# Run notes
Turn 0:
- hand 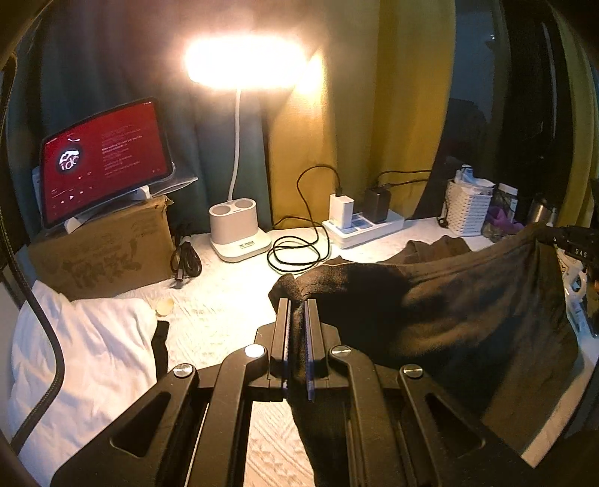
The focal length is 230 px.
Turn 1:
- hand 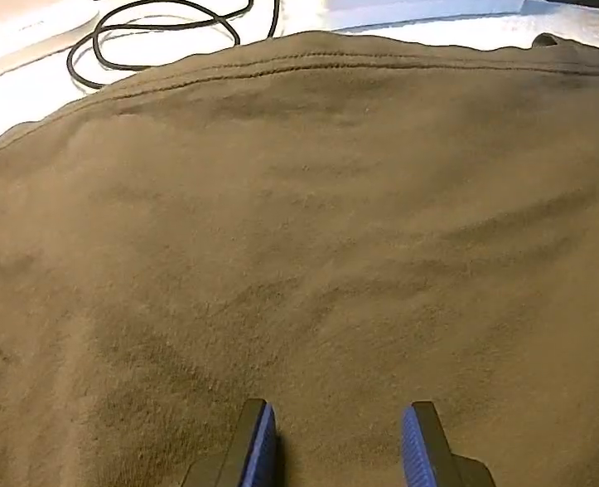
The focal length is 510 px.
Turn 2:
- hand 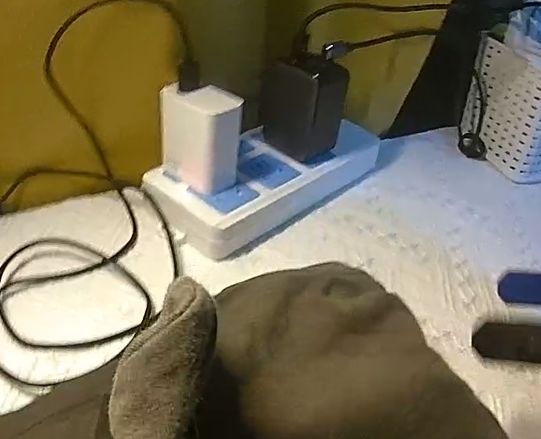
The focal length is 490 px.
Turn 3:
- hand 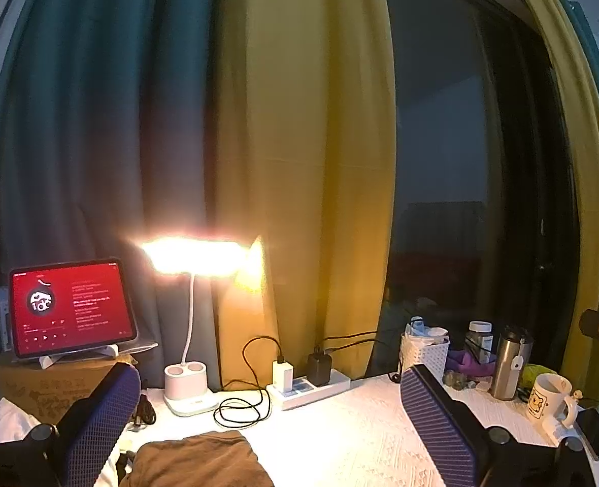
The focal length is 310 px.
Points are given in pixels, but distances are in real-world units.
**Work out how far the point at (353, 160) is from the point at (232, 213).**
256 millimeters

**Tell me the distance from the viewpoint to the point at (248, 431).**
486 millimeters

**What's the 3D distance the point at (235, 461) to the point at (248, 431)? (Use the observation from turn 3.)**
120 millimeters

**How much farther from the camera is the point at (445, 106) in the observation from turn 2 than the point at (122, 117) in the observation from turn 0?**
209 millimeters

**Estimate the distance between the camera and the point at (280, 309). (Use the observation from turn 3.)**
621 millimeters

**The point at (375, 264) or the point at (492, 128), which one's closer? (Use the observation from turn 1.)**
the point at (375, 264)

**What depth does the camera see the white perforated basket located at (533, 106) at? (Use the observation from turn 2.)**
383 millimeters

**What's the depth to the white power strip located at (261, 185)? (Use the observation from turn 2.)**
305 millimeters

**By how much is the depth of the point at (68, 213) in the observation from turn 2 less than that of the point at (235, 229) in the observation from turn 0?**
110 millimeters

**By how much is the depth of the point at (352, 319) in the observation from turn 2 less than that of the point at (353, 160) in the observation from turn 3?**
416 millimeters

